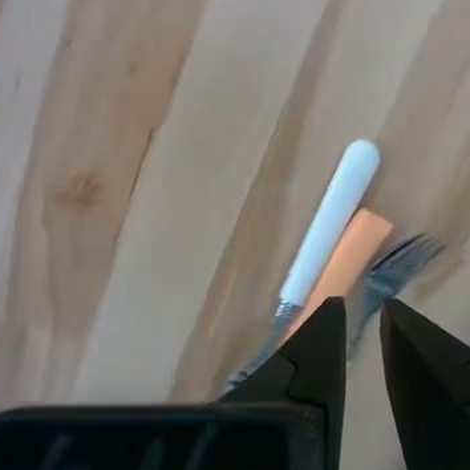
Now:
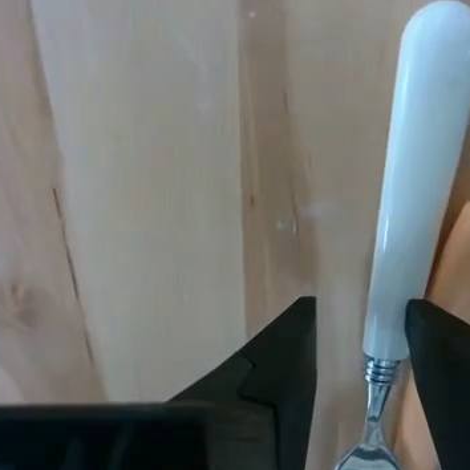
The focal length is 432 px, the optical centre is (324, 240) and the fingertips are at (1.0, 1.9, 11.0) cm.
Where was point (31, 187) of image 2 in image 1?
[136, 123]
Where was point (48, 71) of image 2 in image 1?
[186, 65]
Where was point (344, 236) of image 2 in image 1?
[300, 209]
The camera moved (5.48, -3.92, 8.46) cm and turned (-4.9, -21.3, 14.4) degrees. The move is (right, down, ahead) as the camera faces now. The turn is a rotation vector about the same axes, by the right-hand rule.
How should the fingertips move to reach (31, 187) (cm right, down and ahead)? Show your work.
Same point in image 1: (136, 123)
Lens distortion: small
Without the rotation = (136, 123) rotated by (4.9, 21.3, -14.4) degrees = (279, 123)
Parallax in x = 279 - 31 = 248 px
Pixels from centre = 279 - 324 = -45 px
Depth = (focal length * move right - pixels from centre * move ahead) / parallax = (432 * 5.48 - (-45) * 8.46) / 248 = (2367.36 - (-380.7)) / 248 = 2748.06 / 248 = 11.1 cm
Right of the camera = (x - centre x) * depth / focal length = (31 - 324) * 11.1 / 432 = -7.5 cm
Down from the camera = (y - centre y) * depth / focal length = (187 - 240) * 11.1 / 432 = -1.4 cm
From the fingertips = (right, down, depth) - fingertips = (-7.5, -1.4, 11.1) - (1.0, 1.9, 11.0) = (-8.5, -3.3, 0.1) cm
Is that point where the fingertips would close? no
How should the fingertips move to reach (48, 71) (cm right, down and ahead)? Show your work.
Same point in image 1: (186, 65)
Lens distortion: small
Without the rotation = (186, 65) rotated by (4.9, 21.3, -14.4) degrees = (306, 53)
Parallax in x = 306 - 48 = 258 px
Pixels from centre = 306 - 324 = -18 px
Depth = (focal length * move right - pixels from centre * move ahead) / parallax = (432 * 5.48 - (-18) * 8.46) / 258 = (2367.36 - (-152.28)) / 258 = 2519.64 / 258 = 9.8 cm
Right of the camera = (x - centre x) * depth / focal length = (48 - 324) * 9.8 / 432 = -6.3 cm
Down from the camera = (y - centre y) * depth / focal length = (71 - 240) * 9.8 / 432 = -3.8 cm
From the fingertips = (right, down, depth) - fingertips = (-6.3, -3.8, 9.8) - (1.0, 1.9, 11.0) = (-7.3, -5.7, -1.2) cm
Is that point where the fingertips would close? no
